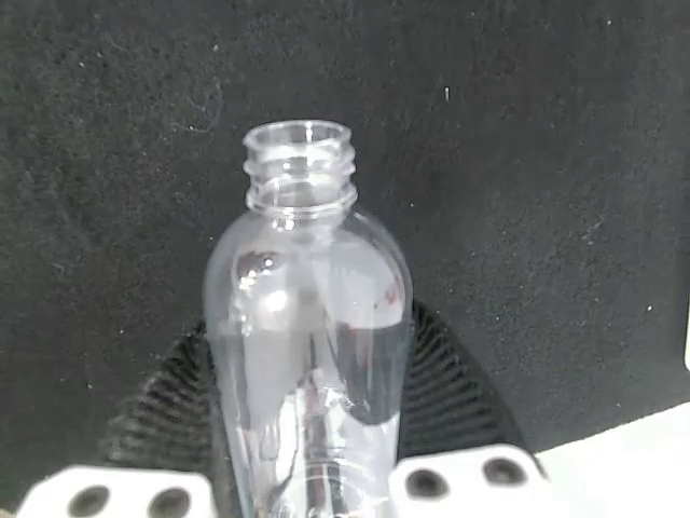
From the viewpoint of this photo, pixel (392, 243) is 6 in away.
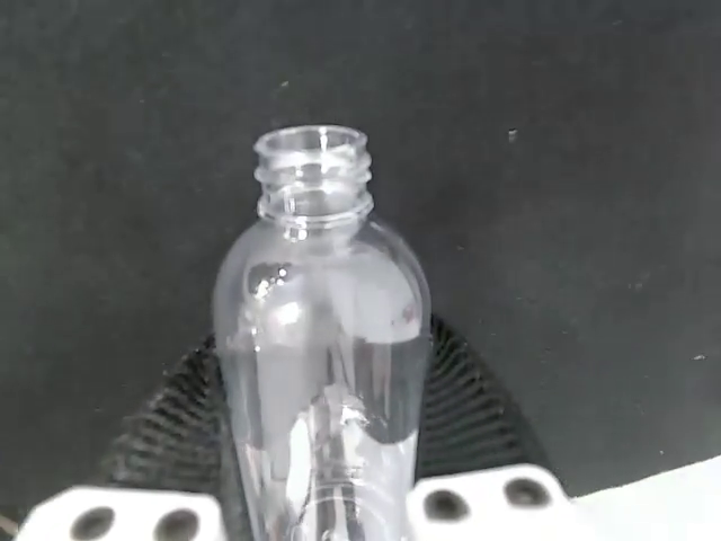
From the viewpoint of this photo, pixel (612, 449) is 8 in away.
